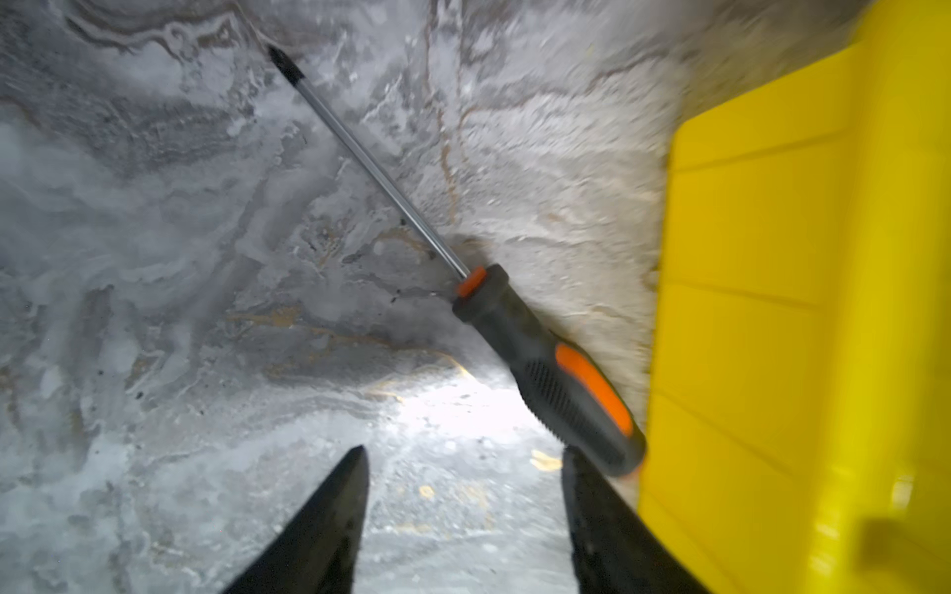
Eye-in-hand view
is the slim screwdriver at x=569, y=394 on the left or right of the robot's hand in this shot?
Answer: Right
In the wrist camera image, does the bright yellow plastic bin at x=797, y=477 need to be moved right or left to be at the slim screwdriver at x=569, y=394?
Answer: Left
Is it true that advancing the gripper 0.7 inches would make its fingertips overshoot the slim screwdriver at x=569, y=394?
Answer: No
